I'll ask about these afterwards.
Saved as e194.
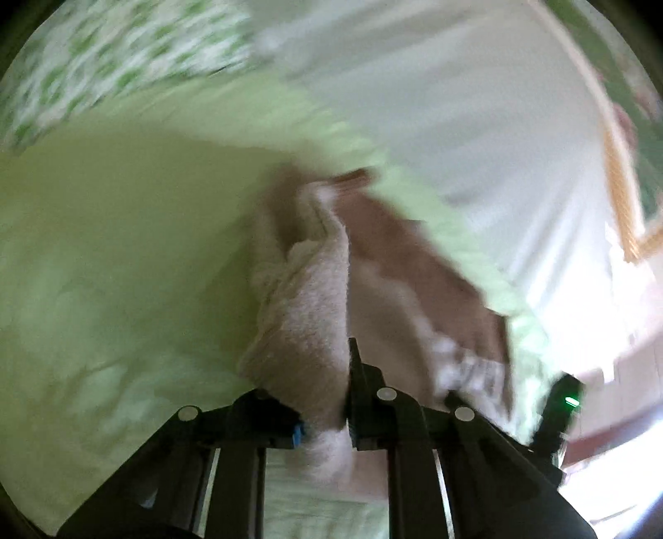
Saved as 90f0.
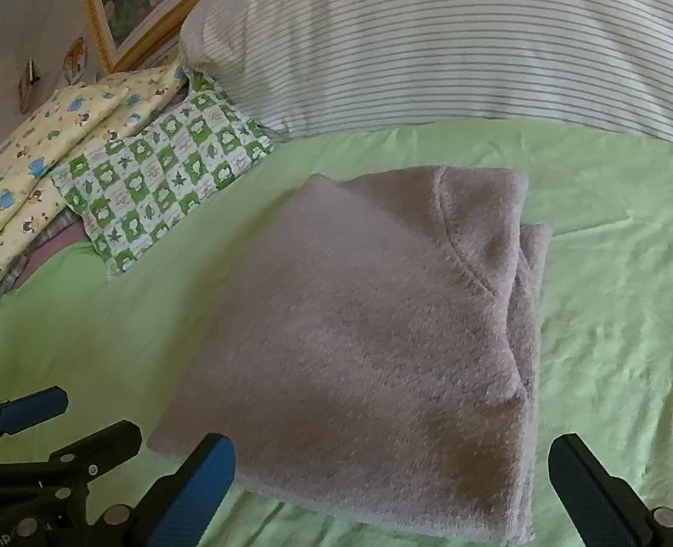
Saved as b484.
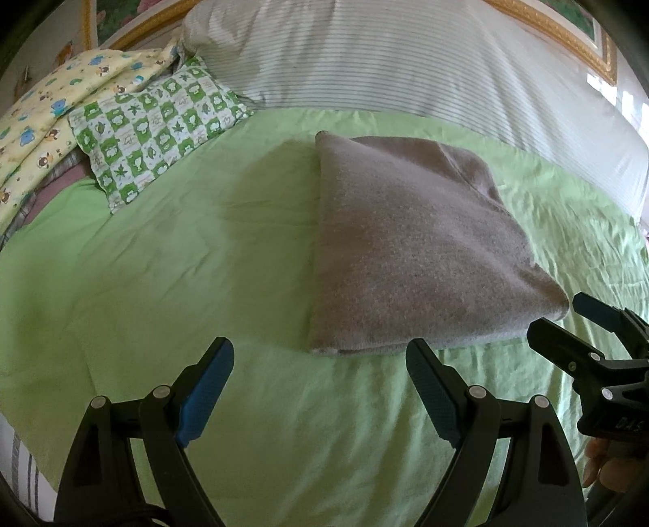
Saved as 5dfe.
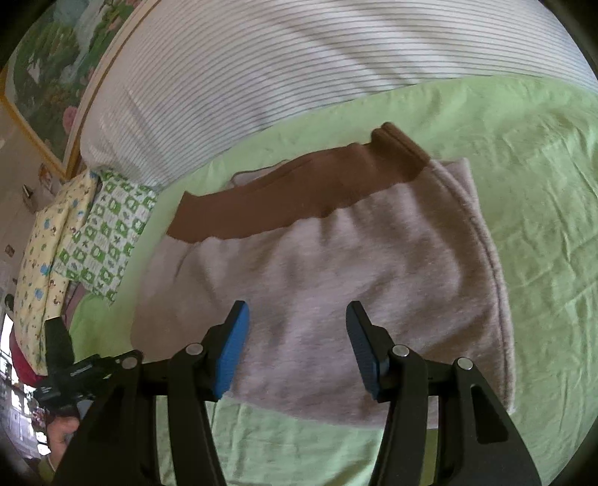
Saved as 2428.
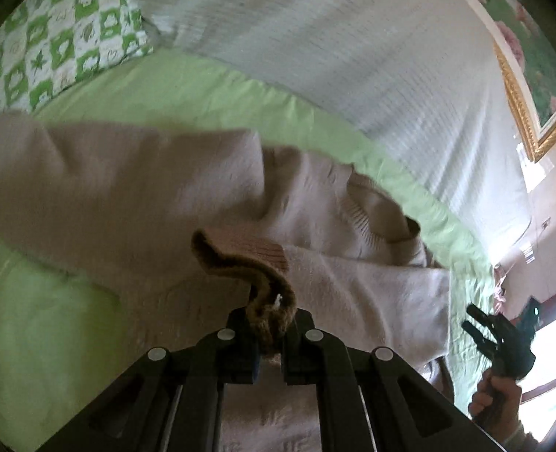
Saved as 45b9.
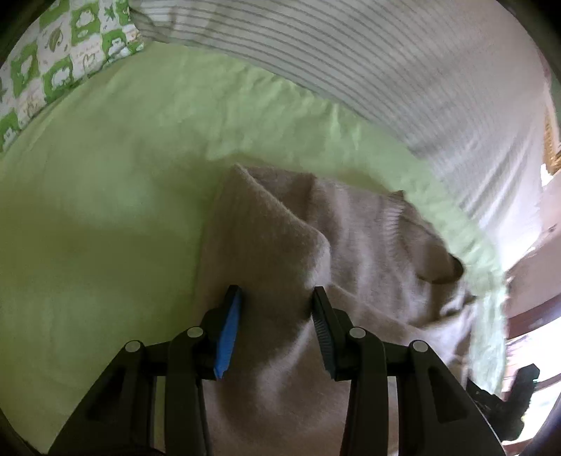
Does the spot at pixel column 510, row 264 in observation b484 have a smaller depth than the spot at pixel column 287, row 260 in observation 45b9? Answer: No
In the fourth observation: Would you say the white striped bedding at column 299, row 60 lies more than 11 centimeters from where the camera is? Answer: Yes
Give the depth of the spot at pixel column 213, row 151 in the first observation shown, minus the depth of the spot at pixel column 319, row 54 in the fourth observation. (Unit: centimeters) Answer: -5.0
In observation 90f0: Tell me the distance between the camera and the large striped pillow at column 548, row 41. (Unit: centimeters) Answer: 31.7
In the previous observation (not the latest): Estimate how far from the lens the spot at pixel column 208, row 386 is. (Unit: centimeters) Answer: 5.2
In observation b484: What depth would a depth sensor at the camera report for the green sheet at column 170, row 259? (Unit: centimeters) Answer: 23.3
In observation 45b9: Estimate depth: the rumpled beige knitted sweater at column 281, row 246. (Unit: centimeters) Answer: 10.5
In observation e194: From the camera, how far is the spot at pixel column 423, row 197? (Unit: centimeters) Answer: 30.8
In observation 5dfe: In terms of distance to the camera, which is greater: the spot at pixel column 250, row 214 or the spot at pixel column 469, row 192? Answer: spot at pixel column 250, row 214
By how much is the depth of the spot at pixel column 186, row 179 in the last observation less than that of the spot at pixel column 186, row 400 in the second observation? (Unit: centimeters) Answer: 10.1
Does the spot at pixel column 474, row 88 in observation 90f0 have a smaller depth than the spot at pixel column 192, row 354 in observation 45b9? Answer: No
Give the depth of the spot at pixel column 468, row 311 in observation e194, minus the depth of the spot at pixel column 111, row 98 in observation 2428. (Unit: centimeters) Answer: 13.4
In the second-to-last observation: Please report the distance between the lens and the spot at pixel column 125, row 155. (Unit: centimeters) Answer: 14.5
